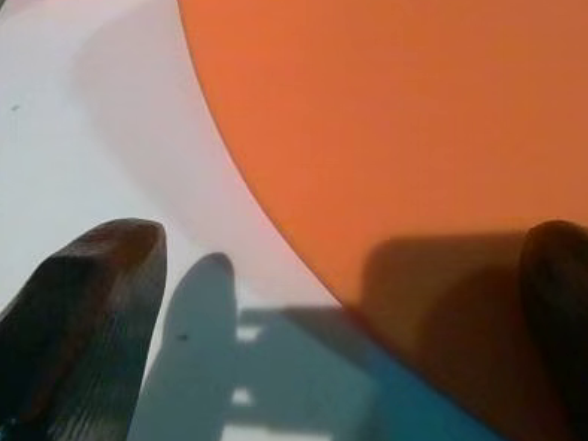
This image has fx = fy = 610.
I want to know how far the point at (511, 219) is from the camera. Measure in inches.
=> 4.1 inches.
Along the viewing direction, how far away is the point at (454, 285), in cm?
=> 10.1 centimetres.
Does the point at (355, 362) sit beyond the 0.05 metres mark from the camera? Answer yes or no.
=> Yes.
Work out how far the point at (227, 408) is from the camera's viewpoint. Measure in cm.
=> 11.0 centimetres.
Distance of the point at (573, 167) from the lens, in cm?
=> 10.7 centimetres.
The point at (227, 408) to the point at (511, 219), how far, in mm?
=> 61 millimetres.
